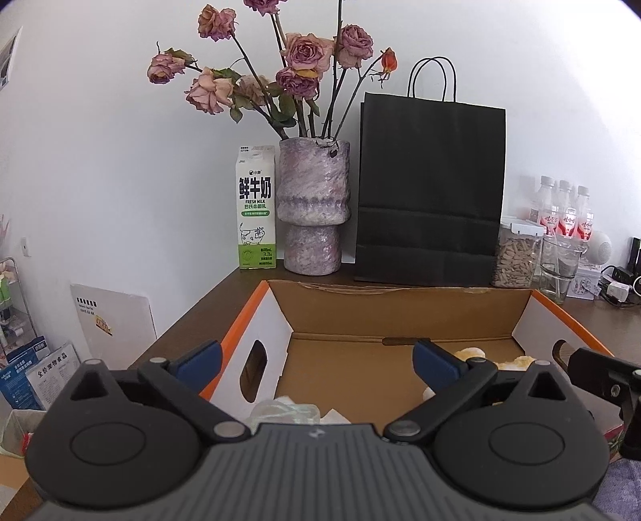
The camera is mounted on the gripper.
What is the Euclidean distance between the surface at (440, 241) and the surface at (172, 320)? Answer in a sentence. From the surface at (440, 241) to the surface at (172, 320) it is 71.6 centimeters.
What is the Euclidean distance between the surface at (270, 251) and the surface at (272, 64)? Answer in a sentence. From the surface at (270, 251) to the surface at (272, 64) it is 40.0 centimeters.
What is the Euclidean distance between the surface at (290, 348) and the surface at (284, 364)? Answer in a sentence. From the surface at (290, 348) to the surface at (284, 364) it is 3.0 centimeters.
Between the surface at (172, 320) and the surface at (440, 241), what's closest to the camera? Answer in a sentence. Of the surface at (440, 241) and the surface at (172, 320), the one nearer the lens is the surface at (440, 241).
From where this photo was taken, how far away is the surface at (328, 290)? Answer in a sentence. The surface at (328, 290) lies at roughly 31.5 centimeters from the camera.
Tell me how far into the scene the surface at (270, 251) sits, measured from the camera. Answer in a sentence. By my estimate, the surface at (270, 251) is 55.9 centimeters from the camera.
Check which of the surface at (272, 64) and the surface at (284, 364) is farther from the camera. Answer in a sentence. Of the surface at (272, 64) and the surface at (284, 364), the one farther from the camera is the surface at (272, 64).
